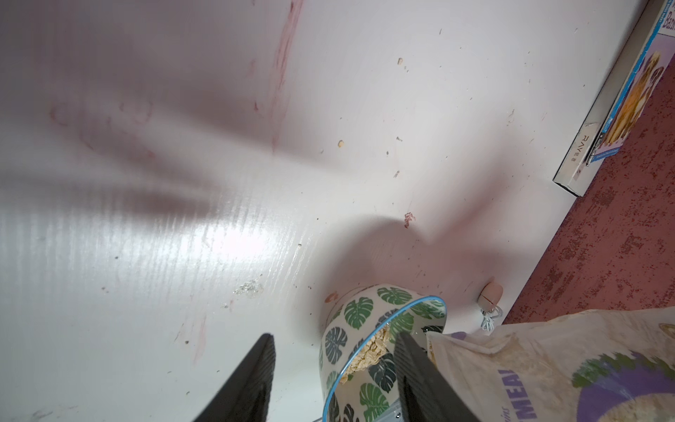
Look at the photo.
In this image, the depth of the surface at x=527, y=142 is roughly 28.6 centimeters.
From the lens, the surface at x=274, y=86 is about 11.3 centimeters away.
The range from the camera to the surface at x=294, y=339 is 18.8 centimeters.
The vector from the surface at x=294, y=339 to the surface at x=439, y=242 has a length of 17.5 centimeters.
